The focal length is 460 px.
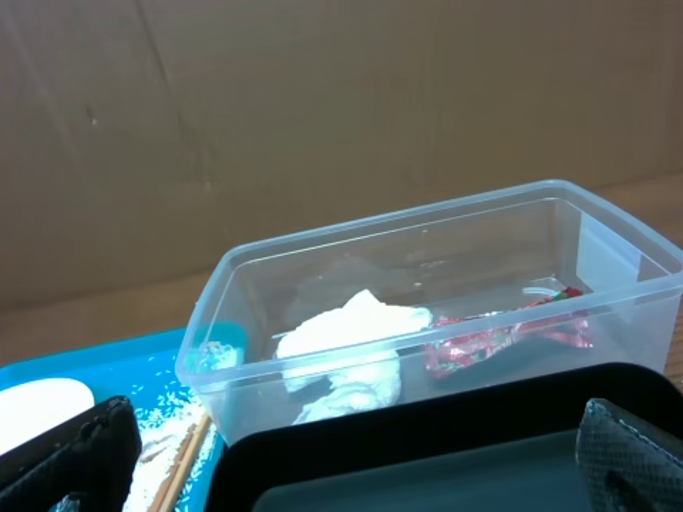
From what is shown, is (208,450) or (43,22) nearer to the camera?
(208,450)

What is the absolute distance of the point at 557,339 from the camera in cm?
27.8

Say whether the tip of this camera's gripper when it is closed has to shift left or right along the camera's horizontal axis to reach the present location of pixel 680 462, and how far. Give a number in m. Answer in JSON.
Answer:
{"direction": "right", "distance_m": 0.046}

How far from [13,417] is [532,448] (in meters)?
0.430

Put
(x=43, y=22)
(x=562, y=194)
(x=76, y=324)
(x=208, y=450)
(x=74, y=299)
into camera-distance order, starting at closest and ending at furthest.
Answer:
(x=208, y=450) → (x=562, y=194) → (x=43, y=22) → (x=76, y=324) → (x=74, y=299)

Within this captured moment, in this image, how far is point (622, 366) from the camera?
265 millimetres

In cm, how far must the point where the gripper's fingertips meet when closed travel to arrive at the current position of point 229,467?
21.5

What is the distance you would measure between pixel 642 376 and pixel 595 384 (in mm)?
26

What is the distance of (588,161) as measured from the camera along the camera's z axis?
0.596m

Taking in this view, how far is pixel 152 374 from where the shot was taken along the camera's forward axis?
0.444 m

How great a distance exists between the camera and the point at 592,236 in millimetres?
360

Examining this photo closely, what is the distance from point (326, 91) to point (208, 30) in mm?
146

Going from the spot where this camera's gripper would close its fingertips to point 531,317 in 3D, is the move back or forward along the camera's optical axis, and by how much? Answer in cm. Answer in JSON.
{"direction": "forward", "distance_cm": 16.4}

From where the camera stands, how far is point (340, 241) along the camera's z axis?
435 mm

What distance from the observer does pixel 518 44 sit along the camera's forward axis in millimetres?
529

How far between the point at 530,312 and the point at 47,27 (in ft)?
1.879

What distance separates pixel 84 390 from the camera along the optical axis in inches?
16.06

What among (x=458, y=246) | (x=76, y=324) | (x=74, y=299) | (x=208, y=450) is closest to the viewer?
(x=208, y=450)

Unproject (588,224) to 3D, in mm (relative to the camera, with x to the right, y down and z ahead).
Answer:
(199, -26, 364)

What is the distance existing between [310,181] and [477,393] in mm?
391

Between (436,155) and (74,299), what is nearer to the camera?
(436,155)

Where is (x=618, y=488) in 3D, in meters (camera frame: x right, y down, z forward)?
(0.049, 0.041, 0.080)

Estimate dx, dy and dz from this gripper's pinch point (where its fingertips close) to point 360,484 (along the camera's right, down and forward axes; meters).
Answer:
(0.009, 0.108, 0.193)

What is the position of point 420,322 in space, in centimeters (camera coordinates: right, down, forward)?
(6.8, 5.7, 39.4)

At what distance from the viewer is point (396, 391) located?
0.301 m

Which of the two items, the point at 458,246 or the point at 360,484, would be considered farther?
the point at 458,246

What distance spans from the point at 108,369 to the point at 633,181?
2.231 ft
